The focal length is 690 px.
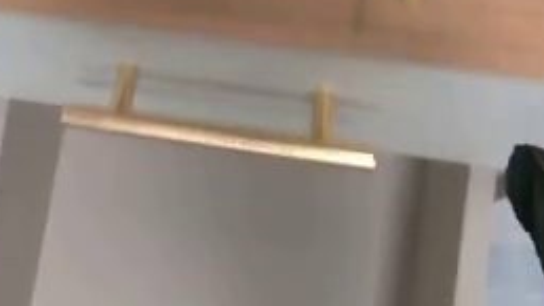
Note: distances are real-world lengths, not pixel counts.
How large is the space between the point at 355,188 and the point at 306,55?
0.37 metres

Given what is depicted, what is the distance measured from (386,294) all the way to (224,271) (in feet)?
0.44

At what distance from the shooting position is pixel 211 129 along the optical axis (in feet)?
1.09

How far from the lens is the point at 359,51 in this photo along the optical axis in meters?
0.20

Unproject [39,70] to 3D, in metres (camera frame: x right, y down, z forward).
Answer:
(-0.106, -0.038, 0.307)

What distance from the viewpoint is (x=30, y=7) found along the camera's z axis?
7.96 inches

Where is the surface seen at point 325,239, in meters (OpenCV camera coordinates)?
(0.043, 0.071, 0.573)

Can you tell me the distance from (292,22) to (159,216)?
0.39 metres

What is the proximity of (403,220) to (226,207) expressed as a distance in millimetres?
144

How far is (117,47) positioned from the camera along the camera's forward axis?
0.25m

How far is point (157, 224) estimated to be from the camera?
57.2 cm

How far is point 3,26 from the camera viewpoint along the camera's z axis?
244 millimetres

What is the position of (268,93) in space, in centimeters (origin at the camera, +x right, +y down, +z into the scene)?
(-0.2, -2.5, 30.0)

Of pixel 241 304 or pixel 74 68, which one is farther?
pixel 241 304

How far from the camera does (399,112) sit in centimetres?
31.2

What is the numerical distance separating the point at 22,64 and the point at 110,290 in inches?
12.13

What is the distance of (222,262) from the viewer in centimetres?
57.1

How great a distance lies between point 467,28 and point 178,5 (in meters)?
0.08

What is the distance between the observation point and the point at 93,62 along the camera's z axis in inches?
11.05
